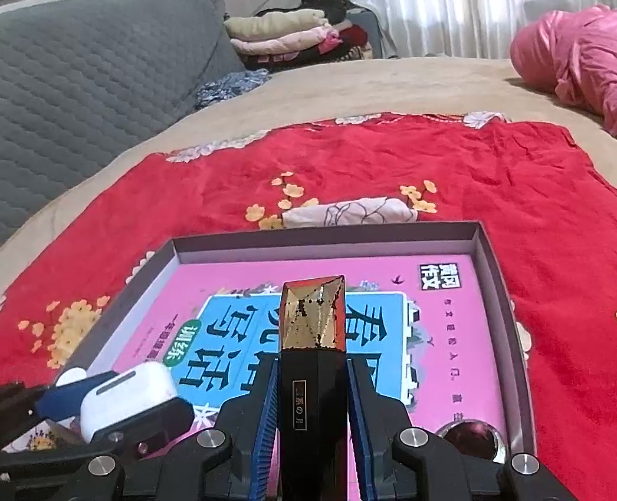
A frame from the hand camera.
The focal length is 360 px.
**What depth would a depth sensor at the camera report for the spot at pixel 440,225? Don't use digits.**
Two hundred eighty-eight millimetres.

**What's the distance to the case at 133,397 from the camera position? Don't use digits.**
One hundred fifty-two millimetres.

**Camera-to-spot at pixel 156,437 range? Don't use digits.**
One hundred thirty-one millimetres.

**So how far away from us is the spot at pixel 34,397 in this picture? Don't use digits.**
One hundred forty-three millimetres.

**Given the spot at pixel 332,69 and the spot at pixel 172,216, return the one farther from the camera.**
The spot at pixel 332,69.

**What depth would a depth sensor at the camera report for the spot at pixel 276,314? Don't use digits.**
Two hundred seventy-five millimetres.

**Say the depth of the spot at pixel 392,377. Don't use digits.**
Two hundred seven millimetres.

